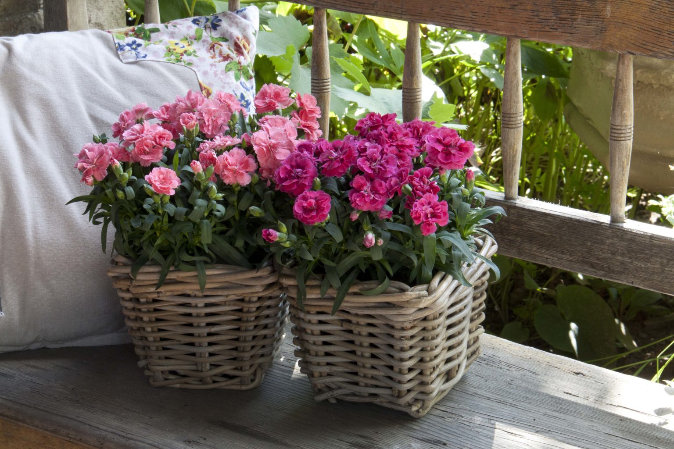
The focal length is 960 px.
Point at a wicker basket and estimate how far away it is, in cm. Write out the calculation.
Pixel: (392, 338)
Edge pixels: (299, 354), (482, 318)
Span in the image = sqrt((482 - 299)^2 + (354 - 318)^2) = 187 px
Real span ≈ 17.5 cm
Depth = focal length * real span / span in the image = 960 * 17.5 / 187 = 89.8 cm
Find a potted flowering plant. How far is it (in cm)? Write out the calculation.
Pixel: (195, 230)
Edge pixels: (195, 93), (195, 386)
Span in the image = 386 - 93 = 293 px
Real span ≈ 27.6 cm
Depth = focal length * real span / span in the image = 960 * 27.6 / 293 = 90.4 cm
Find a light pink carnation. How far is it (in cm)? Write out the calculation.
Pixel: (271, 149)
Edge pixels: (265, 178), (275, 127)
Span in the image = sqrt((275 - 265)^2 + (178 - 127)^2) = 52 px
Real span ≈ 4.7 cm
Depth = focal length * real span / span in the image = 960 * 4.7 / 52 = 86.8 cm
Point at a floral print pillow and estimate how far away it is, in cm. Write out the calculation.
Pixel: (201, 49)
Edge pixels: (108, 31), (253, 57)
Span in the image = sqrt((253 - 108)^2 + (57 - 31)^2) = 147 px
Real span ≈ 16.7 cm
Depth = focal length * real span / span in the image = 960 * 16.7 / 147 = 109.1 cm
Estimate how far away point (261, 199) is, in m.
0.90
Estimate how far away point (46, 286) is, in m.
0.98
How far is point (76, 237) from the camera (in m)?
0.98
